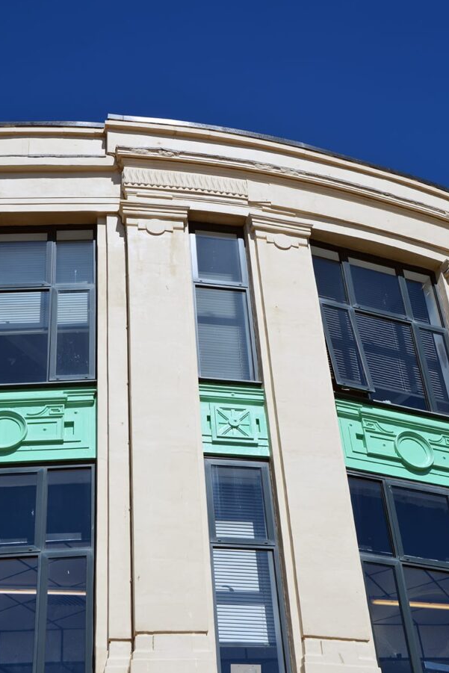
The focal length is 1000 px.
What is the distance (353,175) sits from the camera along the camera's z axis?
16.3 m

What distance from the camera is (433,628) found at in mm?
12042

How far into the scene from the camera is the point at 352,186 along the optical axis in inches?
624

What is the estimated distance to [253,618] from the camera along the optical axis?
11396 mm

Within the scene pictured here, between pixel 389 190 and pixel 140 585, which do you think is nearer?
pixel 140 585

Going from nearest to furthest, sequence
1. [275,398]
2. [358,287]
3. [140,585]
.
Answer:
[140,585] < [275,398] < [358,287]

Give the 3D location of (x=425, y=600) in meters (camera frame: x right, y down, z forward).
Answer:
(2.46, 3.24, 12.17)

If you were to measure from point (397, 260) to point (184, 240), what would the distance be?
3.76m

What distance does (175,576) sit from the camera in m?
11.0

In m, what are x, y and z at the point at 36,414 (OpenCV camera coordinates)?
(-2.36, 0.99, 12.52)

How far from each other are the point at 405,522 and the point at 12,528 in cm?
492

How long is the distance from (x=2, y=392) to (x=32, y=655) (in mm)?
3439

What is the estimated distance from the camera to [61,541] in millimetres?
11565

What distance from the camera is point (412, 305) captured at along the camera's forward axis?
51.3 feet

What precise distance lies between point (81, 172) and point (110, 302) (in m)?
2.62

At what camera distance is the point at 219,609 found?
1140 centimetres

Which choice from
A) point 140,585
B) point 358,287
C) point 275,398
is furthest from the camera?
point 358,287

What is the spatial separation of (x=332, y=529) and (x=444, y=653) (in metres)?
2.02

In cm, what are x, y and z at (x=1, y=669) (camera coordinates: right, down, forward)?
(-240, 359, 1069)

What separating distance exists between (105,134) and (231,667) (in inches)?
325

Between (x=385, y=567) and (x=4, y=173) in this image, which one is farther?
(x=4, y=173)

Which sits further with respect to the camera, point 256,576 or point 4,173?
point 4,173

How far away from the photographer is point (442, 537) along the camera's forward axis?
1287 centimetres
